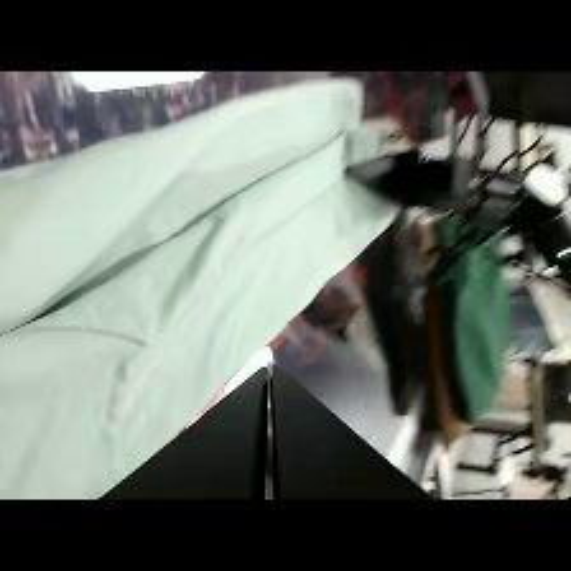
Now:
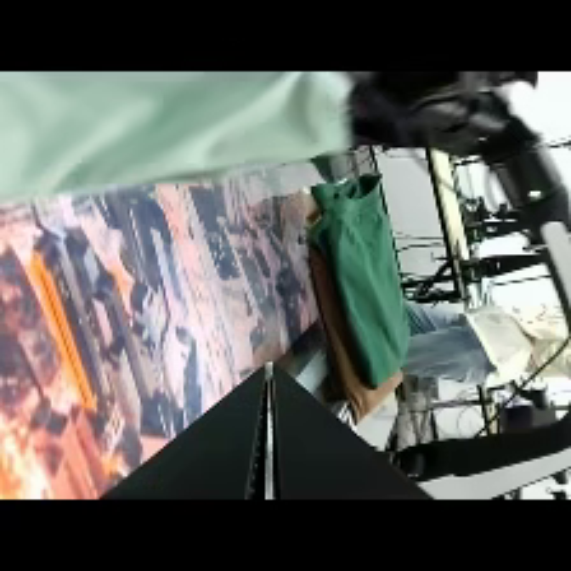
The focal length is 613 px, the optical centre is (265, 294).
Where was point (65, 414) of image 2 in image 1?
out of view
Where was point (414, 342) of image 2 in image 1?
hidden
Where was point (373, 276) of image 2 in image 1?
[485, 319]
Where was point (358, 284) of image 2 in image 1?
[470, 329]
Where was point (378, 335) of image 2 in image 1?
[480, 375]
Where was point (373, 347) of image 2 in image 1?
[473, 388]
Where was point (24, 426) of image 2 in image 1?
out of view
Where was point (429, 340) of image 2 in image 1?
hidden
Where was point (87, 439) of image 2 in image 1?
out of view
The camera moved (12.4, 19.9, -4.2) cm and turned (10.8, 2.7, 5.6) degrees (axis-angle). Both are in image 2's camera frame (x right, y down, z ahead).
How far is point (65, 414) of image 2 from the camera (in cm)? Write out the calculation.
In image 1: out of view, so can't triangulate
Depth by eye ≈ 42.3 cm
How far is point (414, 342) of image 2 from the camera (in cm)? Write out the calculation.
In image 1: hidden, so can't triangulate
Depth by eye ≈ 215.9 cm
